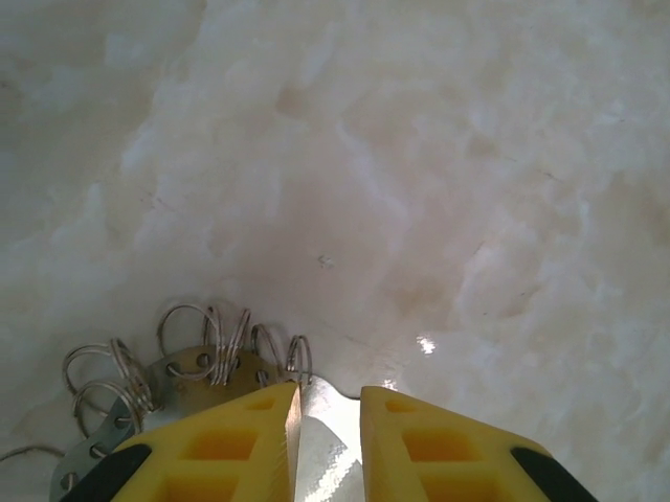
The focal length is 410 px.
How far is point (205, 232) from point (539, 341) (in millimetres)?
132

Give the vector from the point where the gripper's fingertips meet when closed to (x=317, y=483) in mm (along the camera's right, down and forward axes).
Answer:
(-4, 39, 37)

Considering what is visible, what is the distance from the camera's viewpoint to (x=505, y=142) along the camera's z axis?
169 millimetres

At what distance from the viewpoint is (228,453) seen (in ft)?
0.243

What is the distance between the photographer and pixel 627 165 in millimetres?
187

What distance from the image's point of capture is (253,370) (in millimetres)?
129

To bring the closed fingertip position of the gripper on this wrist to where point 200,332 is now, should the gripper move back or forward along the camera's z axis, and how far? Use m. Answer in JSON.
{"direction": "forward", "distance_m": 0.034}

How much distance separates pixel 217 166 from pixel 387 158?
0.202 feet

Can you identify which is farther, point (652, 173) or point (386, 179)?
point (652, 173)

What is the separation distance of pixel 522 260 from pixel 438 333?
0.048m

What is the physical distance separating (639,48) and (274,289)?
0.697 ft

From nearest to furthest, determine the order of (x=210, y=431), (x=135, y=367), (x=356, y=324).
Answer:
(x=210, y=431) → (x=135, y=367) → (x=356, y=324)

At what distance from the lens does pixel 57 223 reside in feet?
0.395

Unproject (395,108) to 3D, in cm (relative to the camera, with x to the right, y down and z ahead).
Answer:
(2.6, -5.6, 15.7)

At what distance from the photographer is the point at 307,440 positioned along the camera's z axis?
13.2 centimetres

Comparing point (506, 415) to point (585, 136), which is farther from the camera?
point (585, 136)

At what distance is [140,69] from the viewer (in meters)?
0.133

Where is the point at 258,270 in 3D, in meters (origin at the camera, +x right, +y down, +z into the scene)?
(-0.023, 0.005, 0.135)

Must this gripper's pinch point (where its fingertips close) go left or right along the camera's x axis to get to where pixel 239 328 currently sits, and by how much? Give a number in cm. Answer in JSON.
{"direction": "left", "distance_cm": 2.9}

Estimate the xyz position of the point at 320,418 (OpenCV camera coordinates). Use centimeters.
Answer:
(-0.2, 5.4, 13.4)

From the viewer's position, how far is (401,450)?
0.065 metres

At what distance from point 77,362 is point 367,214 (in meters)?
0.102

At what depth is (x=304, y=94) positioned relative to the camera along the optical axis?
0.483 ft

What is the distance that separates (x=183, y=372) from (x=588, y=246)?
16.7 centimetres

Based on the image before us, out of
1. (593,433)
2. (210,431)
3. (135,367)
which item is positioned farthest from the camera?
(593,433)

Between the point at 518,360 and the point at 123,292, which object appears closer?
the point at 123,292

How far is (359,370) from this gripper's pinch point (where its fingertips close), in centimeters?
4.7
